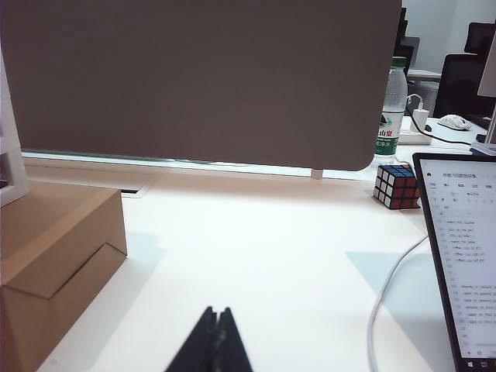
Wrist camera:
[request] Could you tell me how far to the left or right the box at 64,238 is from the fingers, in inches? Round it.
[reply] Left by 6 inches.
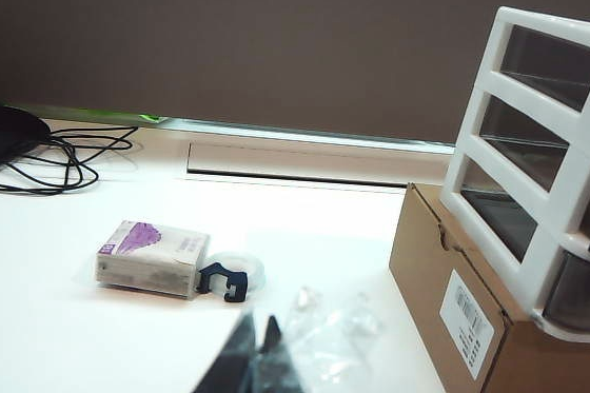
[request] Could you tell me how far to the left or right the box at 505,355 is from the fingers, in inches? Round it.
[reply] Right by 5 inches.
